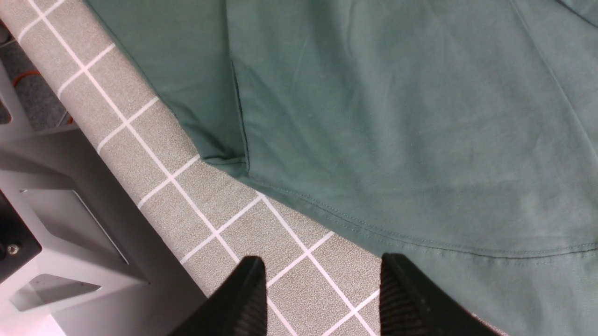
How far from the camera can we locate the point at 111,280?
0.443 m

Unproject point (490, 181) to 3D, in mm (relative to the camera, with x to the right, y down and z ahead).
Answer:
(117, 4, 273)

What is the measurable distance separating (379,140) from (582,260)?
149 mm

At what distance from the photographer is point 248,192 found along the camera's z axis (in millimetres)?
289

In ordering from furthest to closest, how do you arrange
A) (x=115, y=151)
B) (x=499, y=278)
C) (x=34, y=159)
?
(x=34, y=159), (x=115, y=151), (x=499, y=278)

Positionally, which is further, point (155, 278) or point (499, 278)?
point (155, 278)

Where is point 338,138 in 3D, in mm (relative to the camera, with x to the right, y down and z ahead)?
(20, -24, 280)

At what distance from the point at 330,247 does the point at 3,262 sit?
226mm

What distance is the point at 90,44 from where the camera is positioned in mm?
302

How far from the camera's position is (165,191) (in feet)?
0.966

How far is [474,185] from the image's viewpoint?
0.274 meters

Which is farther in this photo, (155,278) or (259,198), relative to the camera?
(155,278)

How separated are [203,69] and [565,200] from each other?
253 mm

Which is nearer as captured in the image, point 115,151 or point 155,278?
point 115,151

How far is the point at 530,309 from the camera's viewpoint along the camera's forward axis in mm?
269

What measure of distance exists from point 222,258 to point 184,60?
0.455 feet

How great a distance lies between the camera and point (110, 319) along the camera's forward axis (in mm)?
434

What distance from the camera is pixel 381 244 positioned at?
0.903ft

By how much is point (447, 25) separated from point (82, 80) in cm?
25.3

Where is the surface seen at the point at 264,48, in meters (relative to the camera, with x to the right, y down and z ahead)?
(-0.030, -0.086, 0.286)

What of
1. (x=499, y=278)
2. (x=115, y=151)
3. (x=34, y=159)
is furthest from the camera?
(x=34, y=159)

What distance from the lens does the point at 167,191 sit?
294 mm

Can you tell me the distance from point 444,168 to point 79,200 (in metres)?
0.427
